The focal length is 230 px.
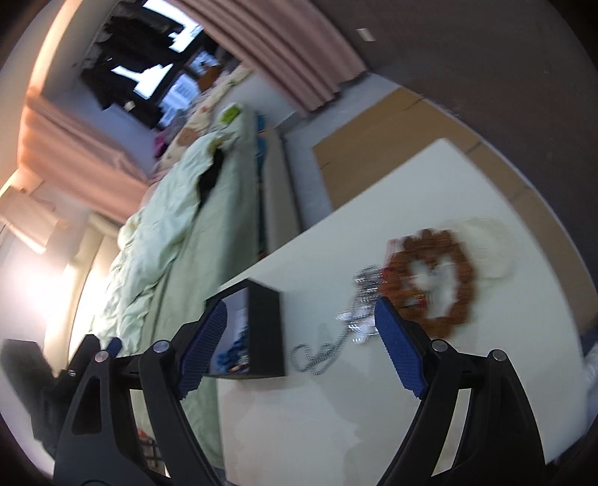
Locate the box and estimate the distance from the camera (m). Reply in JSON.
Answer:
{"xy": [258, 333], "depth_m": 0.239}

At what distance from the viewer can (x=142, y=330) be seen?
2.369ft

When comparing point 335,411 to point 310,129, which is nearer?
point 335,411

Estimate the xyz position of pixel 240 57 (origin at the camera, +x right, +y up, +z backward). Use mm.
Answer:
(-378, 1160, -1087)

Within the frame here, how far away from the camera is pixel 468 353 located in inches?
5.19

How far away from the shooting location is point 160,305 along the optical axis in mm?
645

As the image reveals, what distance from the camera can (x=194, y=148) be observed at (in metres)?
0.784

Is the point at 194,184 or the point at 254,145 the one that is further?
the point at 254,145

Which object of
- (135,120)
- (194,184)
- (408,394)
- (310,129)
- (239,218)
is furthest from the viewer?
(135,120)

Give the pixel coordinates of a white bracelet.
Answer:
(493, 243)

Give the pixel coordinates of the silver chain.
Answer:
[321, 351]

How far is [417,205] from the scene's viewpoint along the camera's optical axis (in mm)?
226

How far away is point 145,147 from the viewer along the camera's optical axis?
6.584ft

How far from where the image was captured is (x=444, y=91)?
24.87 inches

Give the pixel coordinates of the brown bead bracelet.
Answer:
[430, 279]

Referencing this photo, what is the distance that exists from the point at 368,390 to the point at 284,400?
108 millimetres

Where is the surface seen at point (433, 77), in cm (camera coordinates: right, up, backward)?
(53.3, 64.6, -62.5)

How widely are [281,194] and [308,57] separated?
1.013m

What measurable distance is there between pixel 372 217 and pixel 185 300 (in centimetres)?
48.6

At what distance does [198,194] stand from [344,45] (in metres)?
1.342

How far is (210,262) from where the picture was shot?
0.511 metres
